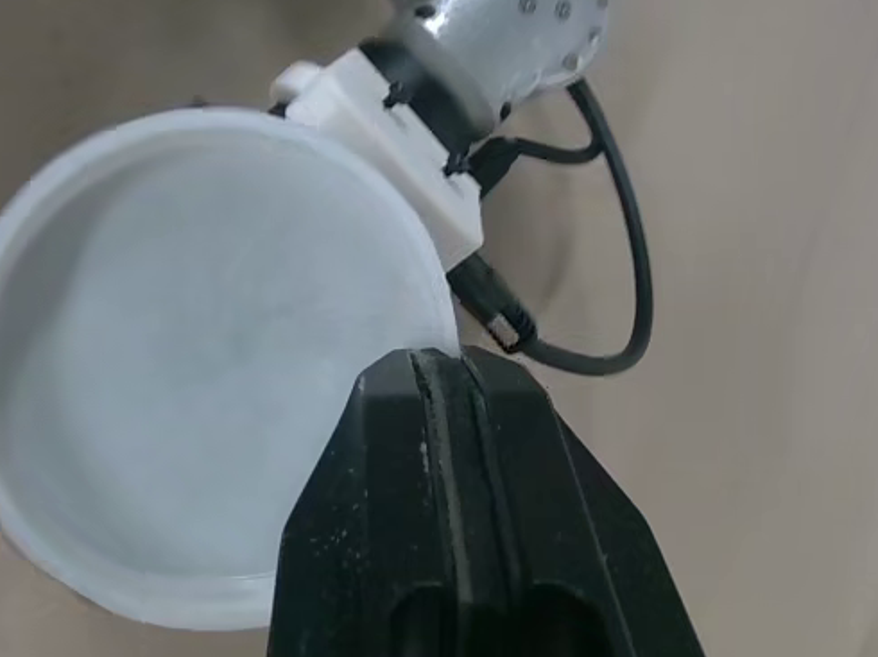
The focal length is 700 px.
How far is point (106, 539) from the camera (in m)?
0.09
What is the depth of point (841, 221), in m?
0.36
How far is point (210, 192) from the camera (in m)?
0.10
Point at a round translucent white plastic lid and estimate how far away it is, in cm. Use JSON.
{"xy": [181, 298], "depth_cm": 10.3}
